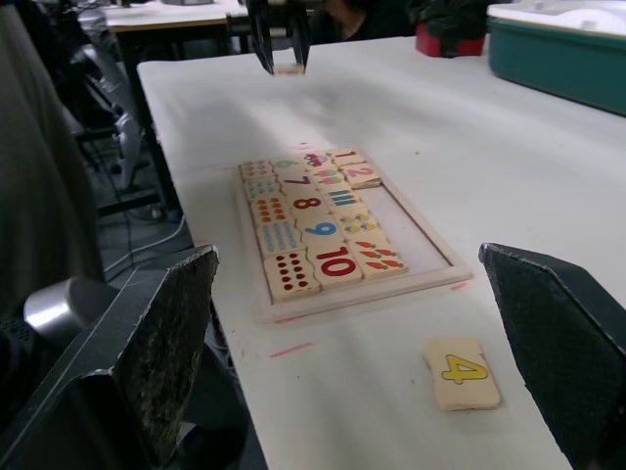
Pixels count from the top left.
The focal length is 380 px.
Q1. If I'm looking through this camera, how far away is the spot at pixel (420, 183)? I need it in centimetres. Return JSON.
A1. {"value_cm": 32.7}

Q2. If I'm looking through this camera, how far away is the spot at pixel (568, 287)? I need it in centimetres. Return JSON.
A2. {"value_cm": 7.0}

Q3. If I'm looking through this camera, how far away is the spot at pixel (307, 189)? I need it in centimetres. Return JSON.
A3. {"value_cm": 31.6}

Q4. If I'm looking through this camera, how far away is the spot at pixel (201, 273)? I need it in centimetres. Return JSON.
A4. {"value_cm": 9.2}

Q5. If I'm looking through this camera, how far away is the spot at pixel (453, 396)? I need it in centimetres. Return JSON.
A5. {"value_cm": 16.8}

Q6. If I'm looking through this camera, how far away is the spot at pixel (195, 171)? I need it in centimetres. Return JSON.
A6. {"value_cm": 36.1}

